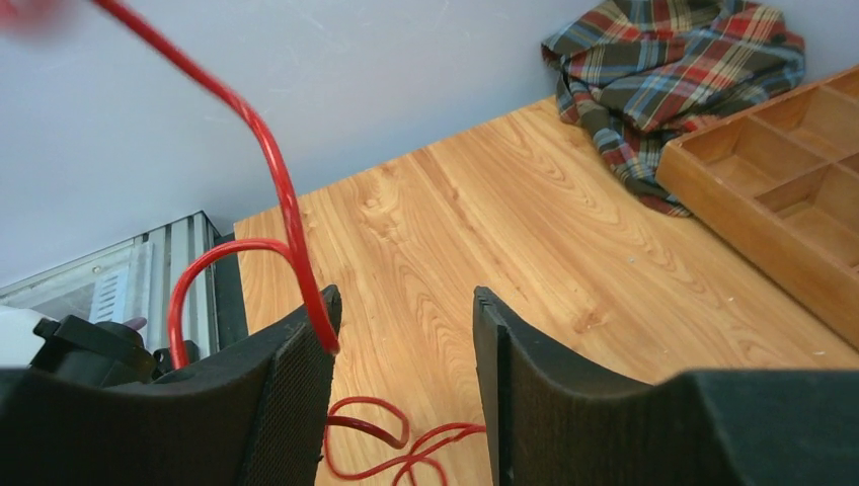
forward distance from the gripper tips along the tool axis to the wooden divided box at column 762, row 171	24.3 cm
the wooden divided box at column 762, row 171 left or right of hand	right
